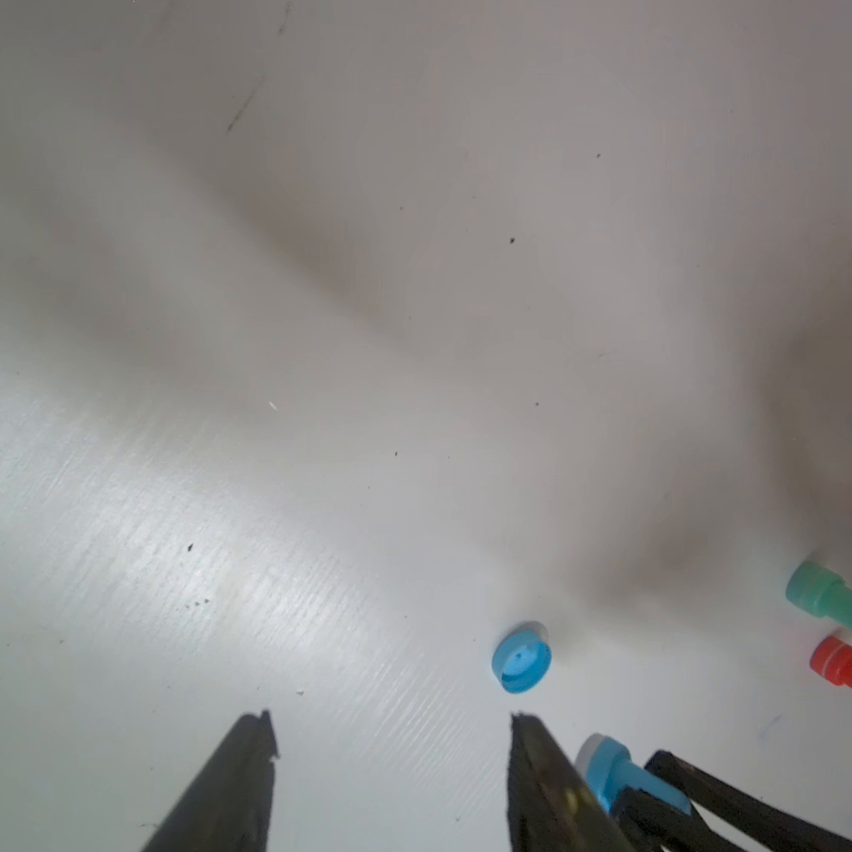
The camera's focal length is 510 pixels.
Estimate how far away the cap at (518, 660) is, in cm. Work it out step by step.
Actual span ≈ 2.7 cm
Endpoints: (495, 676), (546, 643)
Span in pixels = √((546 − 495)² + (676 − 643)²) = 61 px
Distance = focal length × actual span ÷ span in pixels = 510 × 2.7 ÷ 61 = 22.6 cm
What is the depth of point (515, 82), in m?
0.149
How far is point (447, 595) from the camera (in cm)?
20.2
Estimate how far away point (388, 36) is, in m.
0.133
